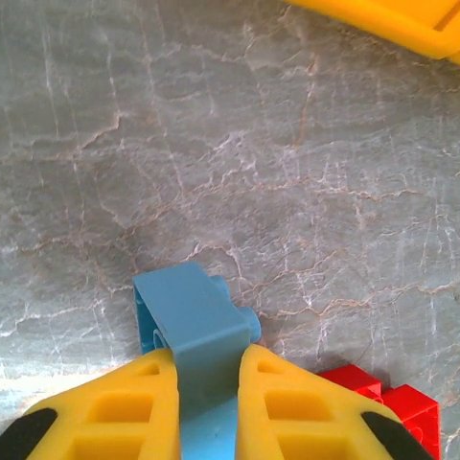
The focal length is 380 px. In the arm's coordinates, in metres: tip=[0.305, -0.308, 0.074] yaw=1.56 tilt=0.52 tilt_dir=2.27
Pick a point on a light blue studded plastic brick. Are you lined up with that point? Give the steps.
Light blue studded plastic brick: pixel (193, 331)
Where the gripper would land: (207, 370)
Gap right in the picture ≈ -0.005 m
Gap up in the picture ≈ 0.013 m
Picture right, in the arm's axes = (cos(yaw), sin(yaw)) = (cos(1.56), sin(1.56)) = (0.011, 1.000)
Picture up, in the arm's axes = (-sin(yaw), cos(yaw)) = (-1.000, 0.011)
Move = gap right × picture right + gap up × picture up = -0.005 × (0.011, 1.000) + 0.013 × (-1.000, 0.011) = (-0.013, -0.005) m
Goal = tip + move = (0.305, -0.308) + (-0.013, -0.005) = (0.292, -0.313) m
Length of the move = √((-0.013)² + (-0.005)²) = 0.014 m
Lined up (within 0.02 m)? 0.014 < 0.02, so yes
